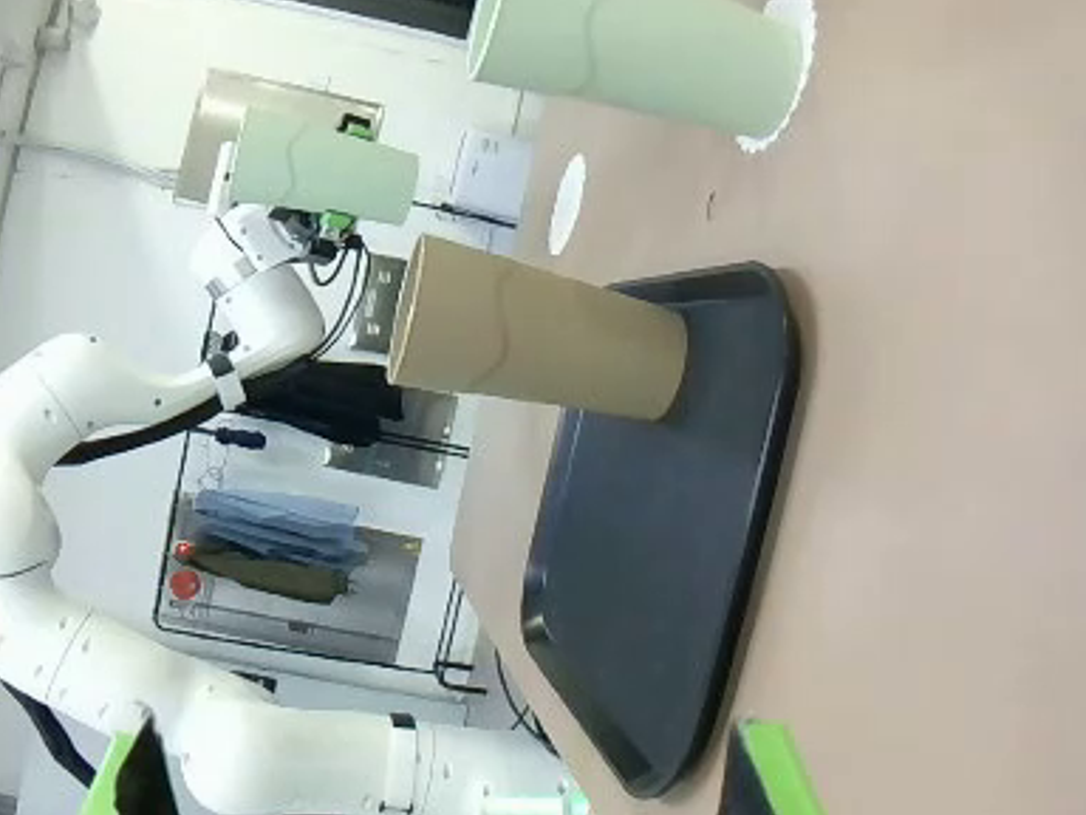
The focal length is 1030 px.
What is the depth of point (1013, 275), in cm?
28.9
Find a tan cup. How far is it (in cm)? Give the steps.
Pixel: (487, 324)
Edge pixels: (397, 307), (682, 364)
Size in the image = √((682 - 397)² + (364 - 307)²) = 291 px
True size ≈ 16.1 cm
Distance = focal length · true size / size in the image = 1030 · 16.1 / 291 = 57.0 cm
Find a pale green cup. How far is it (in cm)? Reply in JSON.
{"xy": [581, 24], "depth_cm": 44.6}
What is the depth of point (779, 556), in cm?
41.7
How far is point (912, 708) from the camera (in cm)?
30.6
